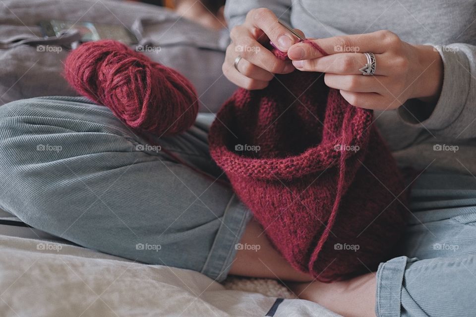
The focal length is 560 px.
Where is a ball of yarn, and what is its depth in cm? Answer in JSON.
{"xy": [133, 86], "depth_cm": 53.3}
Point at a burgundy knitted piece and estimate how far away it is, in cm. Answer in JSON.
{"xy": [312, 174], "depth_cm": 53.4}
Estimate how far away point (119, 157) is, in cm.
54.6
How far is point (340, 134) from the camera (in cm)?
53.5
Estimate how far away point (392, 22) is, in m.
0.605
